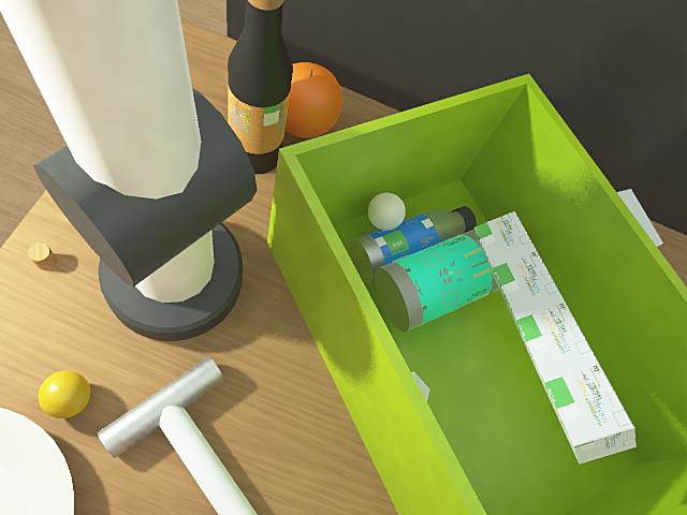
In this image, is the box at (555, 343) over 11 inches away from the camera?
(A) Yes
(B) No
Answer:
A
Find the distance between the hammer at (181, 435) and the camera.
(A) 18.3 inches
(B) 37.8 inches
Answer:
A
Check whether the distance from the camera to the bottle at (434, 281) exceeds 12 inches.
(A) Yes
(B) No
Answer:
A
The bottle at (434, 281) to the box at (555, 343), how far?
(A) 3.2 inches
(B) 1.2 inches
(C) 2.0 inches
(D) 5.3 inches
Answer:
D
how far away is the cylinder at (42, 256) from the hammer at (181, 435)
(A) 16.8 inches
(B) 8.4 inches
(C) 33.6 inches
(D) 4.2 inches
Answer:
B
How far into the scene is the cylinder at (42, 256), counting from the camera?
(A) 11.7 inches
(B) 34.3 inches
(C) 6.8 inches
(D) 20.0 inches
Answer:
D
